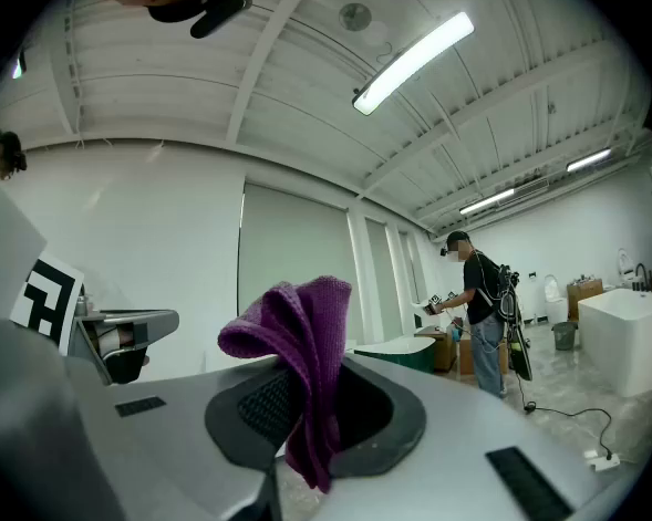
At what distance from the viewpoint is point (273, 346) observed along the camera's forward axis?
74mm

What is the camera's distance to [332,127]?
158.0 centimetres

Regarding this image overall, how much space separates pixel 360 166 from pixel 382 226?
1.30 m

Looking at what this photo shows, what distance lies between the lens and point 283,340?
78mm

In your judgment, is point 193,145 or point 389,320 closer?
point 193,145

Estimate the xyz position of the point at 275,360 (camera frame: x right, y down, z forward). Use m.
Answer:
(-0.028, 0.054, 0.080)

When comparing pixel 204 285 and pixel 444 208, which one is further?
pixel 444 208

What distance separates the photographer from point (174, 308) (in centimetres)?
94.3

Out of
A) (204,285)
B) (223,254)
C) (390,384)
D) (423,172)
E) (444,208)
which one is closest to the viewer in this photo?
(390,384)

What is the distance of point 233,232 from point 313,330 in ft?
5.12

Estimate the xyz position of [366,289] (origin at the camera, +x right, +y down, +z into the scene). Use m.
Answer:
(0.550, 0.383, 2.193)

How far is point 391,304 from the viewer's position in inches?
103.96

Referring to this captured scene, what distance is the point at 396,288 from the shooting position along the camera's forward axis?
9.372ft

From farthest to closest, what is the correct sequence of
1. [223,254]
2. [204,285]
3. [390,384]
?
1. [223,254]
2. [204,285]
3. [390,384]

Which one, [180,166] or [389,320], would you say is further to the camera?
[389,320]

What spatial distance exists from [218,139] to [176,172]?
0.51 metres

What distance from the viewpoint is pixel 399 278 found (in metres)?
2.89

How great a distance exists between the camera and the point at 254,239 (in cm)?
160.8

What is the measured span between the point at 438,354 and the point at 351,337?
1184 mm

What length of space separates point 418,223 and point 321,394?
4189 millimetres

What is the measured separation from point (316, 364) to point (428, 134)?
248.6 centimetres

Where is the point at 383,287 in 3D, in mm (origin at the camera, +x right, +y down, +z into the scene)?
(939, 427, 2633)

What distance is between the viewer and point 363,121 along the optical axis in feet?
4.97
